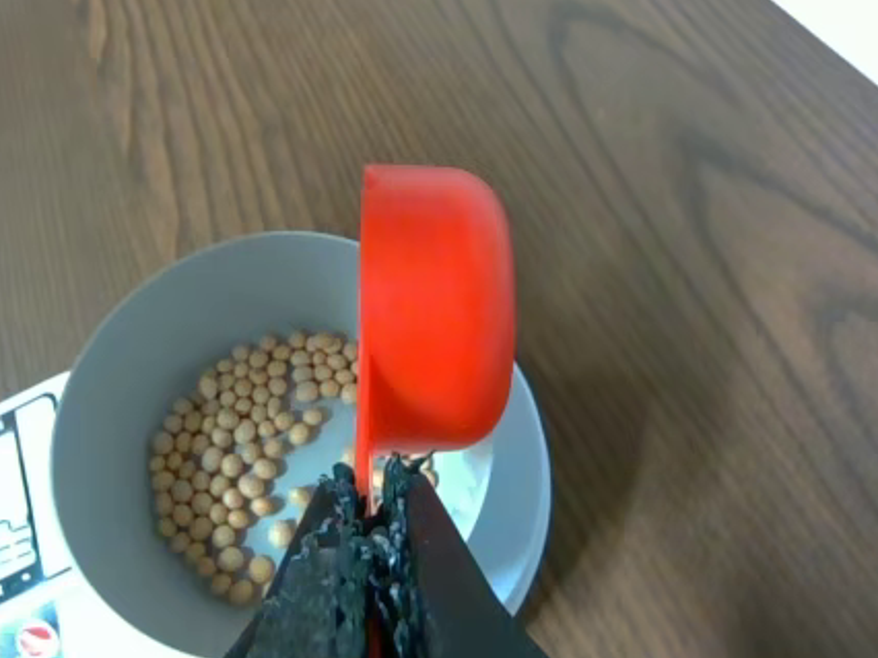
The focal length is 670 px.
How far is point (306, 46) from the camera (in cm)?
37.3
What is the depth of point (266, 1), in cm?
39.5
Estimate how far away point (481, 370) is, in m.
0.109
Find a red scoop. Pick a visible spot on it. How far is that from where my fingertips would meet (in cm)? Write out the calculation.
Where the fingertips would meet: pixel (352, 539), depth ≈ 9.5 cm
Red scoop: pixel (433, 308), depth ≈ 10.8 cm
Ahead = object depth - fingertip depth = 10.8 - 9.5 = 1.3 cm
Right of the fingertips ≈ 1.3 cm
Down from the fingertips ≈ -3.2 cm
Distance = √(ahead² + right² + down²) = √(1.3² + 1.3² + (-3.2)²) = 3.7 cm
